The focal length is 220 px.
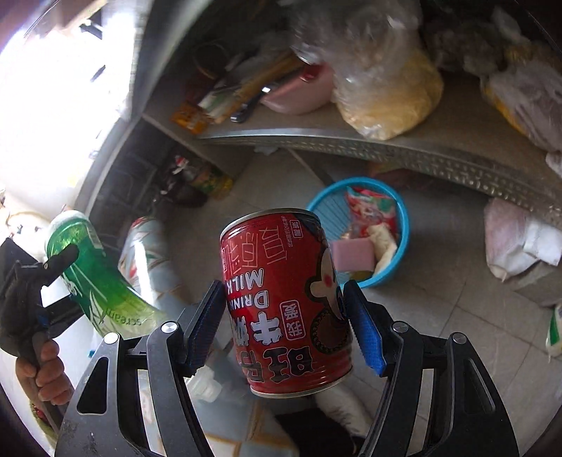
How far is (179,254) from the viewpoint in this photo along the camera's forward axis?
1.304m

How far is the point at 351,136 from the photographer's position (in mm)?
330

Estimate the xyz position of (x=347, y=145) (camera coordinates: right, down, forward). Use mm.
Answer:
(107, -155, 357)

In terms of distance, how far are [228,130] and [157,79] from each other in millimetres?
341

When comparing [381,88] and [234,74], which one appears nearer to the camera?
[381,88]

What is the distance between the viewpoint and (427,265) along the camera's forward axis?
485 mm

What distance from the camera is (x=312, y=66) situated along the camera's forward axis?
314 mm

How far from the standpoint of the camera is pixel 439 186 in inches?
20.70

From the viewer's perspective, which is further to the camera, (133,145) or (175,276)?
(133,145)

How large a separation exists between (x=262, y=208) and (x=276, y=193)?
9.6 cm

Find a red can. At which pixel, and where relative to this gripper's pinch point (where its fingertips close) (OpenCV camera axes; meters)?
(285, 302), offset (-0.002, -0.007, -0.042)

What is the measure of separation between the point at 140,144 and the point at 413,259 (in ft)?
5.271

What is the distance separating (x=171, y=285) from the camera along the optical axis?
0.371 metres

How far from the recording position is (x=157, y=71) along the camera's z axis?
0.294 metres

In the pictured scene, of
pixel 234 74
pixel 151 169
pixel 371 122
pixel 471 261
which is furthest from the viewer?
pixel 151 169

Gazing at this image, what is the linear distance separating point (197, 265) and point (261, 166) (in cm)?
64.5

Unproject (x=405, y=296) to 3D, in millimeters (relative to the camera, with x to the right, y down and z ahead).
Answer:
(312, 173, 494)

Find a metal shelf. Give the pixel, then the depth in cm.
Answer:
(351,141), 33.8 cm

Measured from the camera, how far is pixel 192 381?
19.7 centimetres

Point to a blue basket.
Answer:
(400,229)
